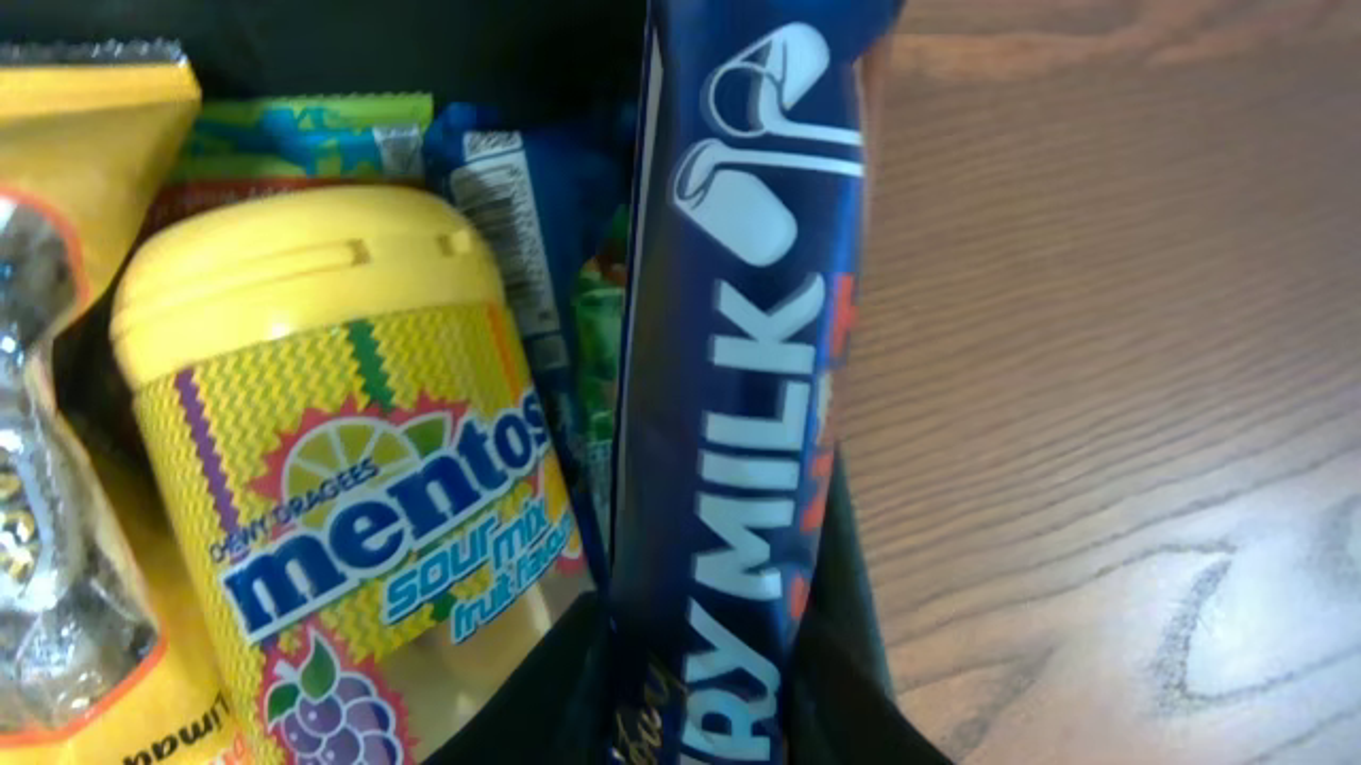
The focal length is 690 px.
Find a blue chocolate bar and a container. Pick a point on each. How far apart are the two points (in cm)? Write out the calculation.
Blue chocolate bar: at (749, 188), depth ≈ 6.2 cm
Container: at (337, 404), depth ≈ 9.0 cm
Offset in the image plane ≈ 5.5 cm
Depth offset = 9.0 − 6.2 = 2.8 cm
Straight-line distance = √(offset in the image plane² + depth offset²) = √(5.5² + 2.8²) = 6.2 cm
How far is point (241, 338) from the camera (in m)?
0.09
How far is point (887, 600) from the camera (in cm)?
20.2
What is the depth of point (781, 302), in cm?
6.3
